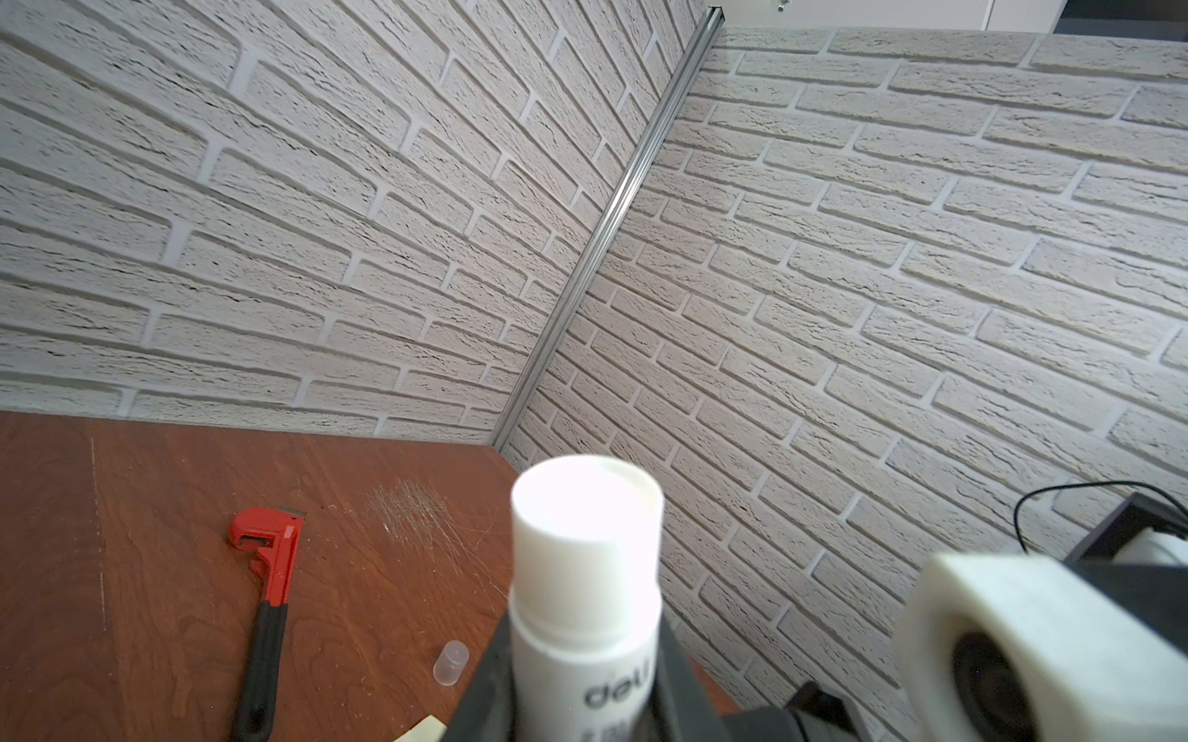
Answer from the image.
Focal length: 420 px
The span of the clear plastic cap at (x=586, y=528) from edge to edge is two centimetres.
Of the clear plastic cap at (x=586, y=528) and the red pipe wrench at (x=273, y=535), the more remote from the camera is the red pipe wrench.
